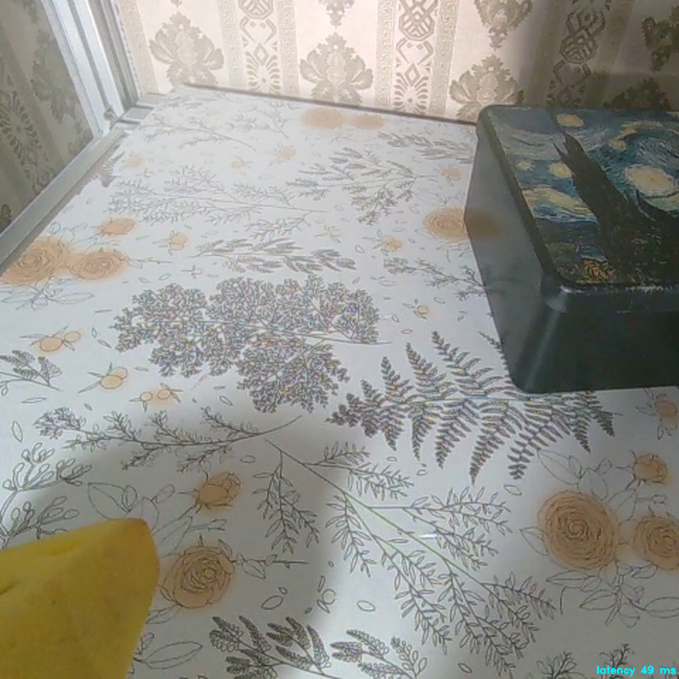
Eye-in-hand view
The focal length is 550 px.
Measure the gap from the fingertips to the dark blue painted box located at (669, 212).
26.9 cm
